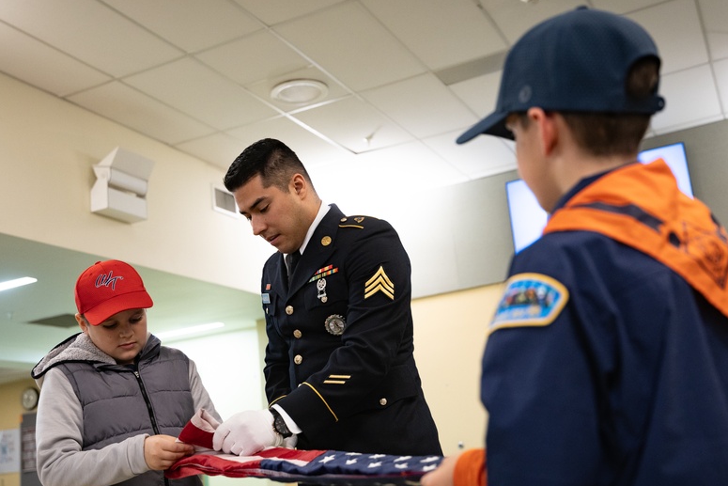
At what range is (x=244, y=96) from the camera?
5922 mm

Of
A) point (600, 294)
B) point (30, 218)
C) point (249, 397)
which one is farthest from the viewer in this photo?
point (249, 397)

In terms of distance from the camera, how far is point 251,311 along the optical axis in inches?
332

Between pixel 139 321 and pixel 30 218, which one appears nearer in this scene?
pixel 139 321

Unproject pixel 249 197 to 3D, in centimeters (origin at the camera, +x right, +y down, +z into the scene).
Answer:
(-31, -12, 215)

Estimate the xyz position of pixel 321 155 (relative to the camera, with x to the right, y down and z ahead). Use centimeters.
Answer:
(-38, -78, 721)

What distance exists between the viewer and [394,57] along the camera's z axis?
5.57 meters

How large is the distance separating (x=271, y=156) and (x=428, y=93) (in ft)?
13.7

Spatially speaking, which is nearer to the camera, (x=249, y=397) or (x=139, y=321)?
(x=139, y=321)

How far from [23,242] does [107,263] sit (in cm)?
350

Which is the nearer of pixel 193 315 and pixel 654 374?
pixel 654 374

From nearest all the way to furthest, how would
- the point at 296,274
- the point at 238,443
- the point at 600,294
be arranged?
the point at 600,294 < the point at 238,443 < the point at 296,274

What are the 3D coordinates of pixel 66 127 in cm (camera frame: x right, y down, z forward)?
(-212, -82, 574)

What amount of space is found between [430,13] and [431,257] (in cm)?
366

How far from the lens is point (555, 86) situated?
3.20 feet

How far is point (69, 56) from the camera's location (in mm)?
5162

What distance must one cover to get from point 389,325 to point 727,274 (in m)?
0.97

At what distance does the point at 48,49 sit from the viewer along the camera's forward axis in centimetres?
505

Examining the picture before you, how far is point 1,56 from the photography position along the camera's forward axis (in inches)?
201

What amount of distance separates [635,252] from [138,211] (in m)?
5.53

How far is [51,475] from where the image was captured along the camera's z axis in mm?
1878

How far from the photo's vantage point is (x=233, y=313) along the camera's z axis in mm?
8456

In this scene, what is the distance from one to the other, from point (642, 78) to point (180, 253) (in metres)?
5.91
